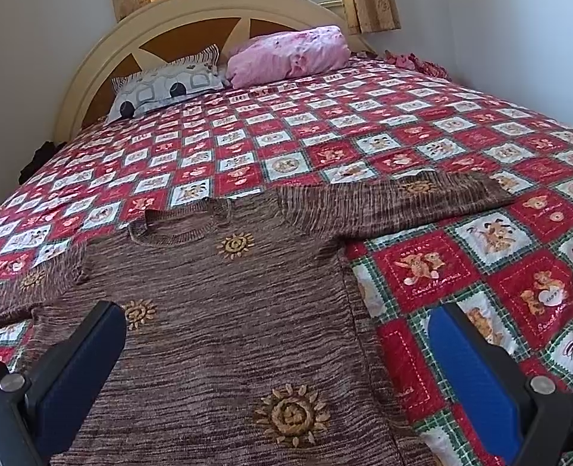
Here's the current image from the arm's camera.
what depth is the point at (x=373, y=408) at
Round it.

Approx. 24 centimetres

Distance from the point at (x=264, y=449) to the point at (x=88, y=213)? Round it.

Approx. 63 centimetres

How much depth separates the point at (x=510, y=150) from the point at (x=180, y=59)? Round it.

Approx. 114 centimetres

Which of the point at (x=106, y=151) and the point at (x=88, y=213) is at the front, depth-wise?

The point at (x=88, y=213)

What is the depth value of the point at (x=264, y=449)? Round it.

Approx. 24 centimetres

